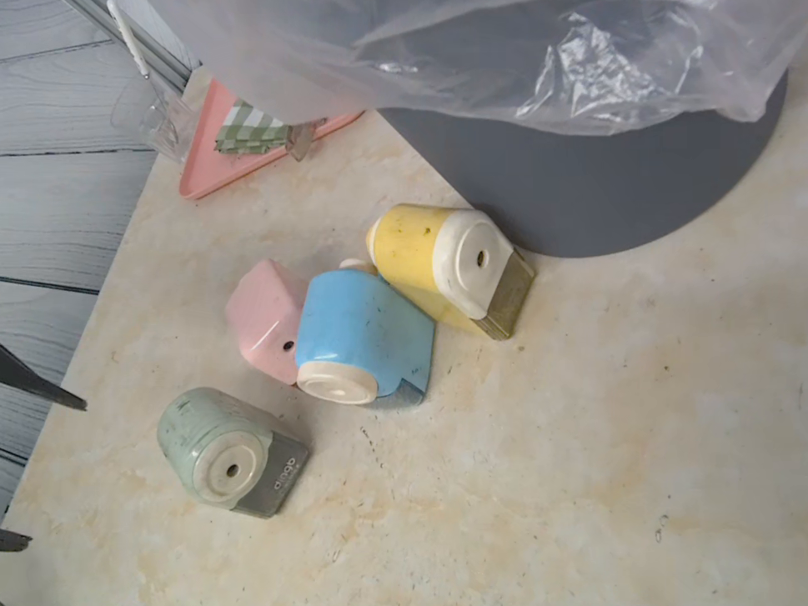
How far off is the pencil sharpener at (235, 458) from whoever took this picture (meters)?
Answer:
around 0.355m
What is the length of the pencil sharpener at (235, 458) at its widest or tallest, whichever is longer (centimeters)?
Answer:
around 9.9cm
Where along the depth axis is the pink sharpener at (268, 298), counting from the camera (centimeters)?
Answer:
around 37.3cm
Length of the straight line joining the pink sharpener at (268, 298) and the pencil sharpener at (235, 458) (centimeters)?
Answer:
around 9.7cm
